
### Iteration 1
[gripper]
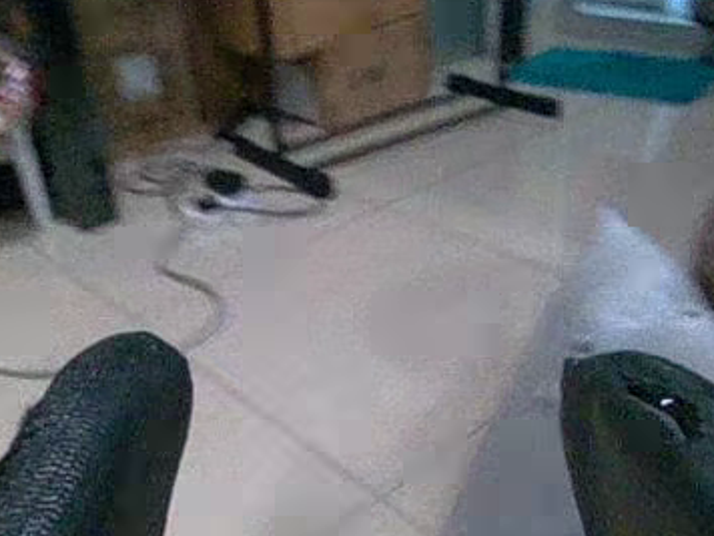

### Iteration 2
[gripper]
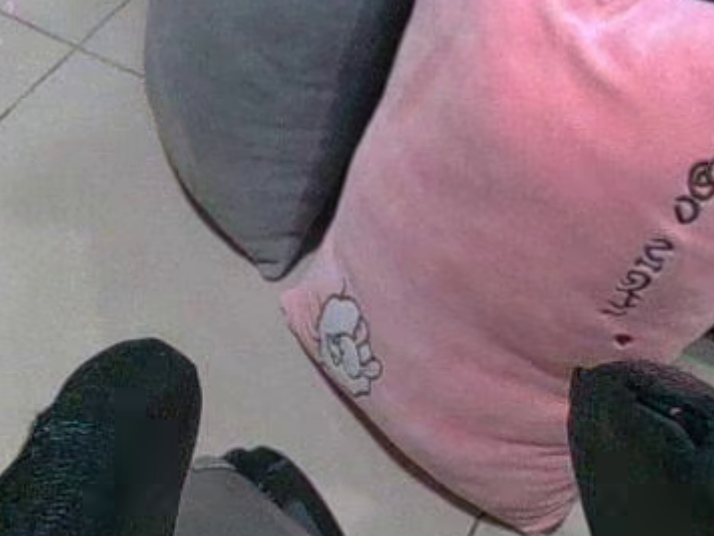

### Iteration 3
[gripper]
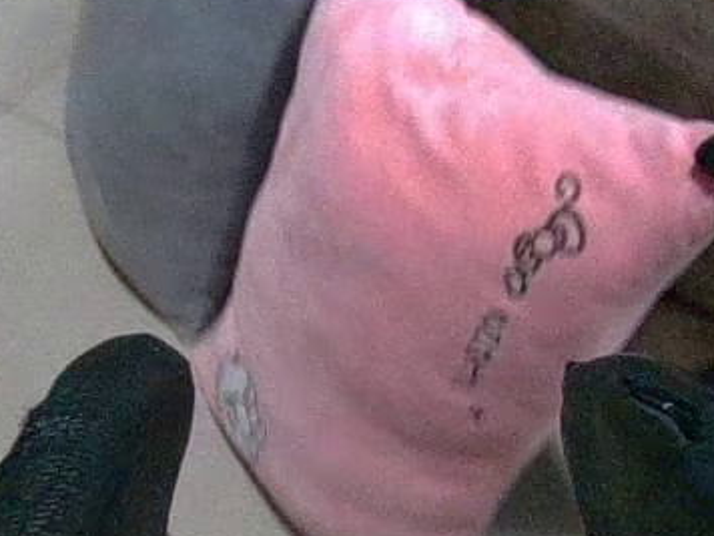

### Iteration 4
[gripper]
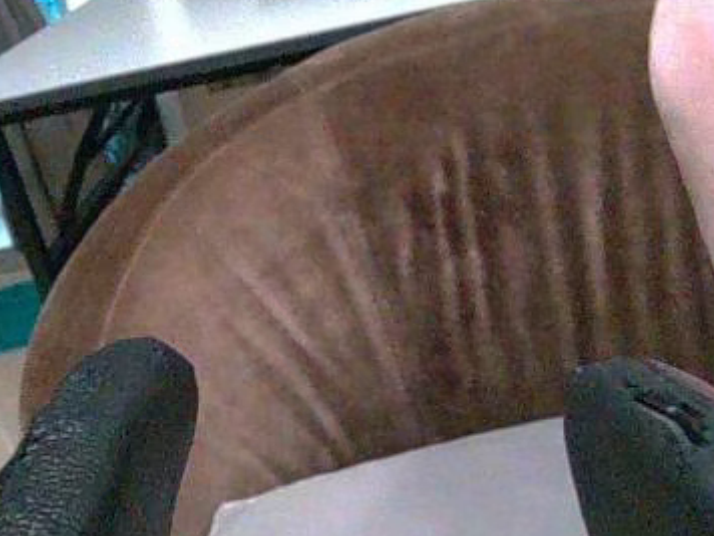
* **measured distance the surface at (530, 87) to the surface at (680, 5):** 264 mm.
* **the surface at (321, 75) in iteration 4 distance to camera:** 725 mm.
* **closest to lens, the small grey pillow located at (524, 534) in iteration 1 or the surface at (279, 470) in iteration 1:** The small grey pillow located at (524, 534) in iteration 1.
